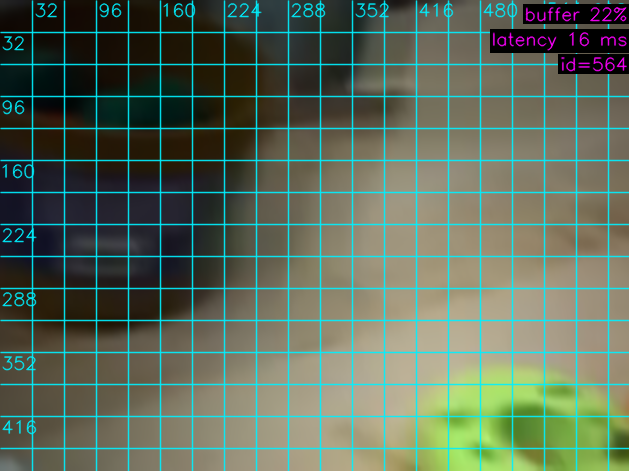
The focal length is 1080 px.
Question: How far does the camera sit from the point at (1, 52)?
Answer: Somewhere near 19.2 inches.

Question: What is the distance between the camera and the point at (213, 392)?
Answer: Looks like 17.5 inches.

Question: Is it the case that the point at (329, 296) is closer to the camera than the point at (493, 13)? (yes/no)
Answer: yes

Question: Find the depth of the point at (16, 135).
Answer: Approximately 16.2 inches.

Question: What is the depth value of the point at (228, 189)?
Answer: Close to 17.7 inches.

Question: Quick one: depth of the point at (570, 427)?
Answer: Depth: 17.3 inches.

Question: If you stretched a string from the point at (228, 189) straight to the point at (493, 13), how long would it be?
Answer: Approximately 20.6 inches.

